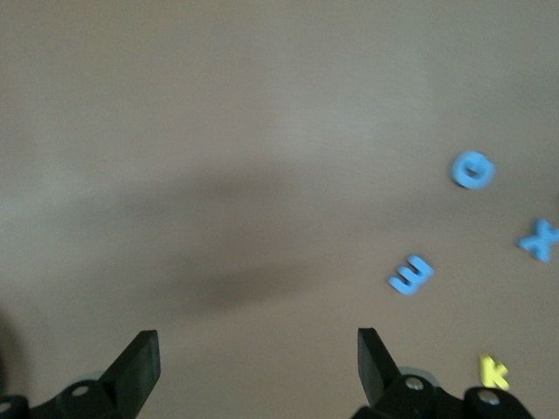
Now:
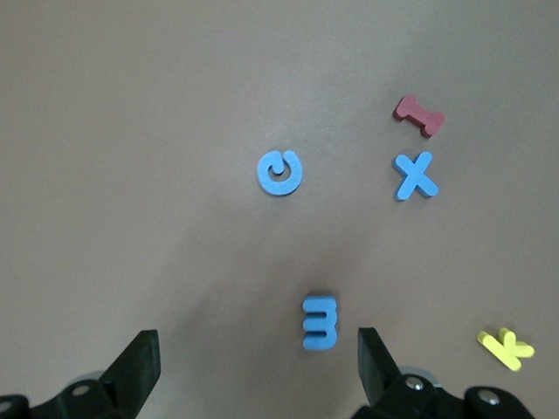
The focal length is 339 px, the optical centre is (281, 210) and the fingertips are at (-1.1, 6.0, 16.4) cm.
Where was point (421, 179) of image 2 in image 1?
[543, 245]
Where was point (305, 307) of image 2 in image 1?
[410, 259]
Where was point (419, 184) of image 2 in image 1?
[539, 247]
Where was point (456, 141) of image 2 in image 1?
out of view
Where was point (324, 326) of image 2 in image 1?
[412, 279]
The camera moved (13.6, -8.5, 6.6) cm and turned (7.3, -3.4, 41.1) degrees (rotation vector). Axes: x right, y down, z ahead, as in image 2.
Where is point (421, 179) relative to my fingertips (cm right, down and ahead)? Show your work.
Same point in image 1: (543, 245)
Lens distortion: small
Corrected for the turn = (543, 245) rotated by (-7.3, 3.4, -41.1) degrees = (542, 92)
Shift in x = 542 - 421 = 121 px
Pixels from centre = 542 - 281 = 261 px
Depth = (focal length * move right - pixels from centre * move ahead) / shift = (339 * 13.6 - 261 * 6.6) / 121 = (4610.4 - 1722.6) / 121 = 2887.8 / 121 = 23.9 cm
Right of the camera = (x - centre x) * depth / focal length = (421 - 281) * 23.9 / 339 = 9.9 cm
Down from the camera = (y - centre y) * depth / focal length = (179 - 210) * 23.9 / 339 = -2.2 cm
From the fingertips = (right, down, depth) - fingertips = (9.9, -2.2, 23.9) - (-1.1, 6.0, 16.4) = (11.0, -8.2, 7.5) cm
Would the fingertips close on that exact spot? no
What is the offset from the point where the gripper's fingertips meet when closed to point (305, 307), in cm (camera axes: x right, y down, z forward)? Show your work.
Same point in image 1: (410, 259)
Lens distortion: small
Corrected for the turn = (410, 259) rotated by (-7.3, 3.4, -41.1) degrees = (449, 194)
Shift in x = 449 - 305 = 144 px
Pixels from centre = 449 - 281 = 168 px
Depth = (focal length * move right - pixels from centre * move ahead) / shift = (339 * 13.6 - 168 * 6.6) / 144 = (4610.4 - 1108.8) / 144 = 3501.6 / 144 = 24.3 cm
Right of the camera = (x - centre x) * depth / focal length = (305 - 281) * 24.3 / 339 = 1.7 cm
Down from the camera = (y - centre y) * depth / focal length = (307 - 210) * 24.3 / 339 = 7.0 cm
From the fingertips = (right, down, depth) - fingertips = (1.7, 7.0, 24.3) - (-1.1, 6.0, 16.4) = (2.8, 1.0, 7.9) cm
Would the fingertips close on that exact spot? no
